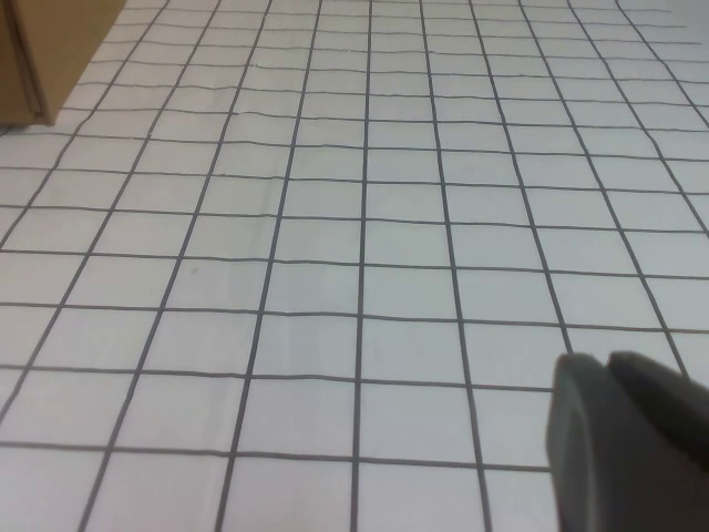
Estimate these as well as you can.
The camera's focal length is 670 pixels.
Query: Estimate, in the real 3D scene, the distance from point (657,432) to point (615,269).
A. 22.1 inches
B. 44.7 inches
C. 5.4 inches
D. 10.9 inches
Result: D. 10.9 inches
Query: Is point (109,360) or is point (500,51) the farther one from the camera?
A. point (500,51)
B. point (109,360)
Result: A. point (500,51)
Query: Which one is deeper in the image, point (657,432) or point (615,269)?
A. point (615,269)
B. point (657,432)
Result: A. point (615,269)
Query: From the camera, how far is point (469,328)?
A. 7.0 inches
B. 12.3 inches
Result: B. 12.3 inches
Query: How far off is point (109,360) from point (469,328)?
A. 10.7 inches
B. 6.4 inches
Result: B. 6.4 inches
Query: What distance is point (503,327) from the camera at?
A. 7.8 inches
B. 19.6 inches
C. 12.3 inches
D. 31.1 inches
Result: C. 12.3 inches
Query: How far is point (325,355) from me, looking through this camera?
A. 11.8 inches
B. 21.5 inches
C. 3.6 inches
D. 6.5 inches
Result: A. 11.8 inches
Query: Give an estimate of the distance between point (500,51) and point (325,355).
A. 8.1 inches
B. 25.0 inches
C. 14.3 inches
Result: C. 14.3 inches
